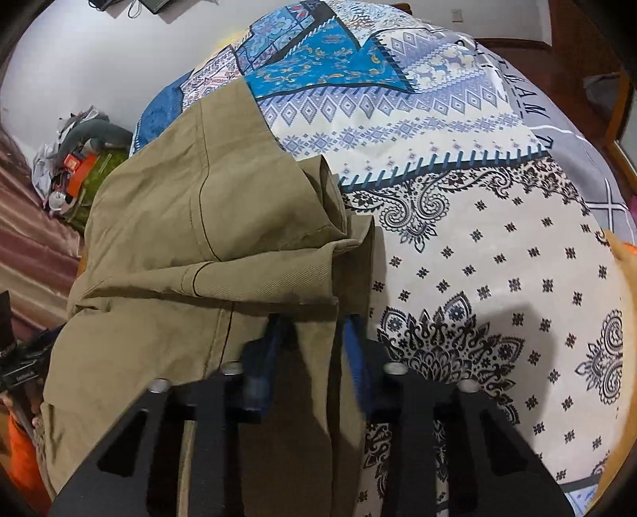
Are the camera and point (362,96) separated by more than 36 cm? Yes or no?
No

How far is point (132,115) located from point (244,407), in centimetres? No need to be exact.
179 cm

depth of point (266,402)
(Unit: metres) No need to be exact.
0.06 m

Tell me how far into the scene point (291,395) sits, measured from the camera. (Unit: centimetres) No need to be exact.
9 cm

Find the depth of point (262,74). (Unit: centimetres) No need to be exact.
22 cm

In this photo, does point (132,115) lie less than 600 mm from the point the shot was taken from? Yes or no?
No

